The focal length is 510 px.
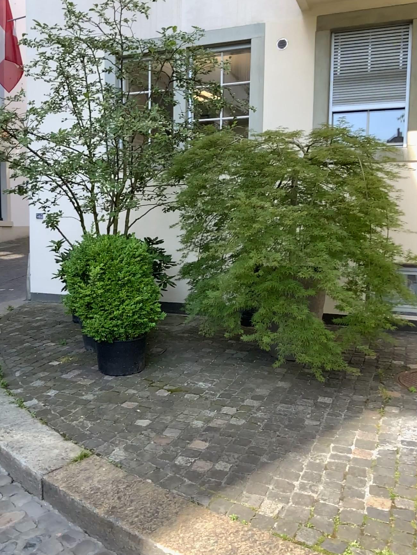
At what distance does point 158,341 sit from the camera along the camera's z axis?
4.76 meters

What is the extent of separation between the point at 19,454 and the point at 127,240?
1.81 meters

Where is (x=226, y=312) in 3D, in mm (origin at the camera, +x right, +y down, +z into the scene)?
(142, 272, 4024)

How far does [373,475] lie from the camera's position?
245cm

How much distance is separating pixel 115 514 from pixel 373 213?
2.58 meters

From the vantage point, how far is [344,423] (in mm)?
3038

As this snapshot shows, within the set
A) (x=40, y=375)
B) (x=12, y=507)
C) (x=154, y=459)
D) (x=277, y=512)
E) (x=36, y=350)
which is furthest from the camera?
(x=36, y=350)

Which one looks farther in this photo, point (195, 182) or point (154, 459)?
point (195, 182)

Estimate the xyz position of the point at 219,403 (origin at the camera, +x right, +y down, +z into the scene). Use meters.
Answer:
(0.07, 0.82, 3.35)

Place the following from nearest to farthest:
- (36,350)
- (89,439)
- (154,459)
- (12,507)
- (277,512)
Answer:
(277,512), (12,507), (154,459), (89,439), (36,350)

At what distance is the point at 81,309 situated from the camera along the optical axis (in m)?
3.78

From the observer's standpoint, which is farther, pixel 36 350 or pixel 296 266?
pixel 36 350

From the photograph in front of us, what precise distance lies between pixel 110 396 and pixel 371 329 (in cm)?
194

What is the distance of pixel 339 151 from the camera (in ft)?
11.9

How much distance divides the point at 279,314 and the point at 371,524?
181 cm

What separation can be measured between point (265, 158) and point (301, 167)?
27 cm

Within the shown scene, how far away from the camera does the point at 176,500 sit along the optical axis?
7.45 feet

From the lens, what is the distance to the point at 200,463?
2.57 meters

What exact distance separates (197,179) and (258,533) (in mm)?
2470

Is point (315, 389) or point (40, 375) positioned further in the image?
point (40, 375)

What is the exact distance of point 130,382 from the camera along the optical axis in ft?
12.3

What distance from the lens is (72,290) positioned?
150 inches

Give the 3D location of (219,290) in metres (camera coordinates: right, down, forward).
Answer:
(0.08, 0.10, 3.91)
